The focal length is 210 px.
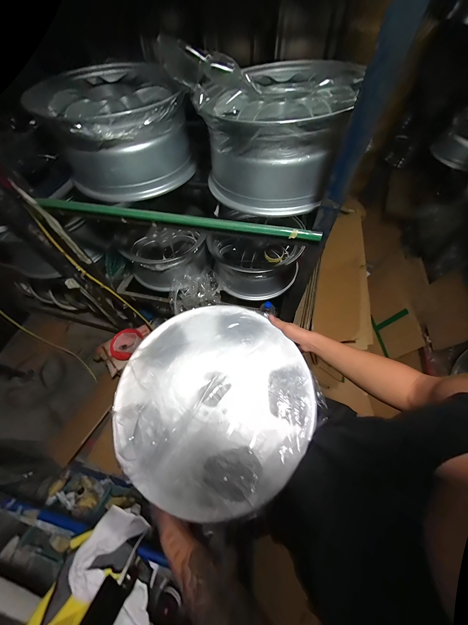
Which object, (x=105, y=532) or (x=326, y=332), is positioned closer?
(x=105, y=532)

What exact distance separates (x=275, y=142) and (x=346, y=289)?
115.0 centimetres

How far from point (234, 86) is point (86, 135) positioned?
40.2 centimetres

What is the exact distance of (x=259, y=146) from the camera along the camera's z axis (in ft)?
1.658

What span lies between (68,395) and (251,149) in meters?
2.019

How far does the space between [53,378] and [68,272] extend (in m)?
1.091

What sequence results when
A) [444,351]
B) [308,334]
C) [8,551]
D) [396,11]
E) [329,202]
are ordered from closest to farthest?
[396,11], [329,202], [308,334], [8,551], [444,351]

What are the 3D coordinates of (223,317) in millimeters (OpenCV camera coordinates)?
(-31, 14, 637)

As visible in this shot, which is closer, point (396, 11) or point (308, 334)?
point (396, 11)

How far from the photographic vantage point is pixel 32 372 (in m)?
1.622

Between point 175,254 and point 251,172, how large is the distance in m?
0.592

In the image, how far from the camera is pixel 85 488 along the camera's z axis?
1.161m

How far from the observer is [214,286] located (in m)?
1.173

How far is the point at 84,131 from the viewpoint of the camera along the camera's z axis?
0.551 meters

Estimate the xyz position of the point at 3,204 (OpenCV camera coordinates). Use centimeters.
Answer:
(-81.8, -38.3, 75.9)

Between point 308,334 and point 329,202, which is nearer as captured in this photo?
point 329,202

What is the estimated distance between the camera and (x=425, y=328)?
1.513m

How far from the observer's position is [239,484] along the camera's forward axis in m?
0.447

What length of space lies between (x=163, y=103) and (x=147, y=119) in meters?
0.062

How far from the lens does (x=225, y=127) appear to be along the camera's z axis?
50.5cm

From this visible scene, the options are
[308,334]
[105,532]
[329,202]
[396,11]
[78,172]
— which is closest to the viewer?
[396,11]

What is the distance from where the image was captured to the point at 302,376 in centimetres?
54.5

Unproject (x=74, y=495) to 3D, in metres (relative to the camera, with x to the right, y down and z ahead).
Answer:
(-0.846, 0.969, 1.138)
